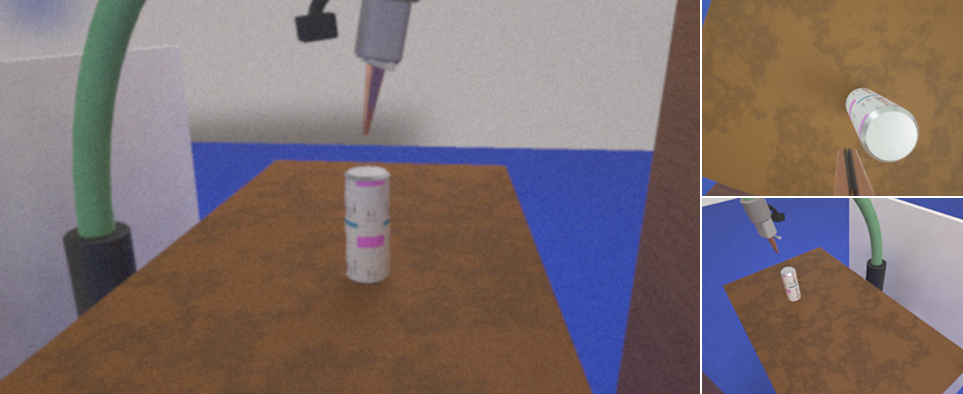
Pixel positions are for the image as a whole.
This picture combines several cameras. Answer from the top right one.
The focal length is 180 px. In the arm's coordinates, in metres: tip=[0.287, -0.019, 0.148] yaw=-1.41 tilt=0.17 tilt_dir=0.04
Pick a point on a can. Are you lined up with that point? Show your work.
Can: at (882, 125)
Where the gripper would land: (834, 96)
Error right in the image ≈ 0.036 m
Error up in the image ≈ -0.003 m
Image right, in the arm's axes = (cos(yaw), sin(yaw)) = (cos(-1.41), sin(-1.41)) = (0.160, -0.987)
Image up, in the arm's axes = (-sin(yaw), cos(yaw)) = (0.987, 0.160)
Move = error right × image right + error up × image up = 0.036 × (0.160, -0.987) + (-0.003) × (0.987, 0.160) = (0.003, -0.036) m
Goal = tip + move = (0.287, -0.019) + (0.003, -0.036) = (0.290, -0.055) m
Distance to move = √(0.003² + (-0.036)²) = 0.036 m
Lined up (within 0.02 m)? 0.036 ≥ 0.02, so no
